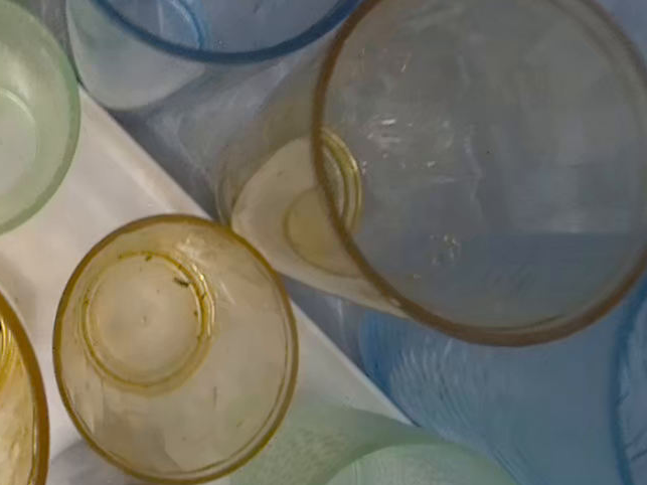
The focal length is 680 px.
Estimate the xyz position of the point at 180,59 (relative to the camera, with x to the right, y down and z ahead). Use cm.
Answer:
(-3.0, -3.7, 14.6)

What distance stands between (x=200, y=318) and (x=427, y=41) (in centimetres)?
14.1

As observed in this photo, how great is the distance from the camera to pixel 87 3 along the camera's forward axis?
0.14m

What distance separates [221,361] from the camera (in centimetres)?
26.8

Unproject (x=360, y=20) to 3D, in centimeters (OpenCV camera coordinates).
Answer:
(0.8, -4.8, 16.4)

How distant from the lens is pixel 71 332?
0.21 metres

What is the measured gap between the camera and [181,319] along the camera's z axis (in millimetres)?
276

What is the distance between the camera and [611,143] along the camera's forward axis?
193 mm

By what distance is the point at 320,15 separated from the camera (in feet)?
0.53

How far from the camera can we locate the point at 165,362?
274 mm

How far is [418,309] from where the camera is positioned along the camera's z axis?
6.58 inches

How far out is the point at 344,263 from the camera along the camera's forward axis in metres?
0.17

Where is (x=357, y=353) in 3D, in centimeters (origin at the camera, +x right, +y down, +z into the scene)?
(1.0, 4.2, 31.2)
